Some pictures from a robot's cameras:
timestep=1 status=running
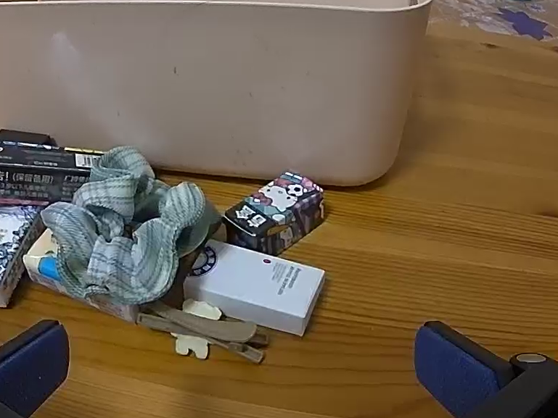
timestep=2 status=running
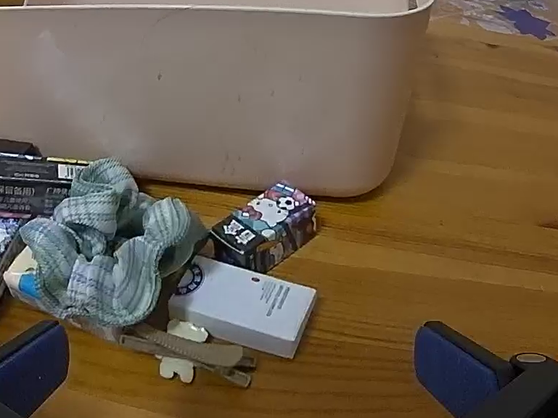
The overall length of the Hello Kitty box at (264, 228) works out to 54 mm.
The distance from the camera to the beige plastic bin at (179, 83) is 251 mm.
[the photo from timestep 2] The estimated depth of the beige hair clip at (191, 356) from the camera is 223 mm.
